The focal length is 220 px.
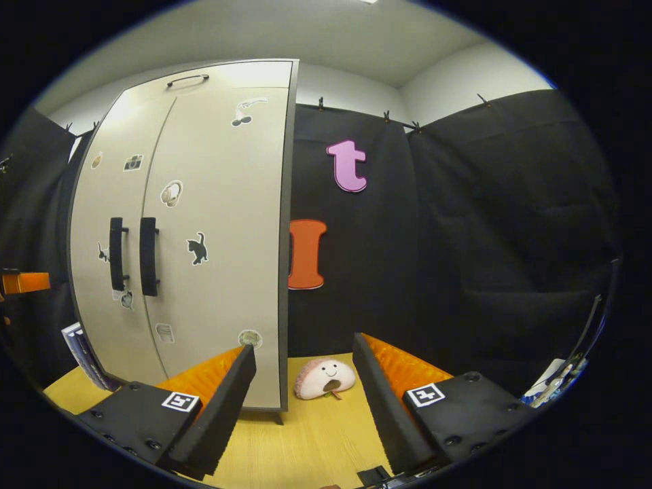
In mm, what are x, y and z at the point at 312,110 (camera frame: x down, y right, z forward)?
(-805, -46, 944)

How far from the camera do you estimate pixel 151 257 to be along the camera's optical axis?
0.300m

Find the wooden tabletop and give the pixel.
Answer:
(310, 441)

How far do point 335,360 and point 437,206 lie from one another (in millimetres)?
905

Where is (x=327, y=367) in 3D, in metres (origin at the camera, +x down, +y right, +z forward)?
(0.494, 0.021, 0.657)

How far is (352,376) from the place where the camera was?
0.699m

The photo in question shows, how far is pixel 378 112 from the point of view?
1119 millimetres

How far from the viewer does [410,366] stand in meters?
0.095

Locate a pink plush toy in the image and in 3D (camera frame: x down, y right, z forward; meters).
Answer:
(324, 377), at (0.530, 0.014, 0.631)

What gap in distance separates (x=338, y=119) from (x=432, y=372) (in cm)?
122.9

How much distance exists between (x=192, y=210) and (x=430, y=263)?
1.029 m

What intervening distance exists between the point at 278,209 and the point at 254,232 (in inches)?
2.51

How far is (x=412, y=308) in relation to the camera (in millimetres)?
1065

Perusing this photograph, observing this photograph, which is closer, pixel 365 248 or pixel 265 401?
pixel 265 401

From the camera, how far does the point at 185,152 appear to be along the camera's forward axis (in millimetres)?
328

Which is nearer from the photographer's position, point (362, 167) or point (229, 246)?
point (229, 246)

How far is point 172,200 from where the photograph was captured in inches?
12.81

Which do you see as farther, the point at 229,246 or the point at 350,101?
the point at 350,101

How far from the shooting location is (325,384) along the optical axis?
0.626 metres
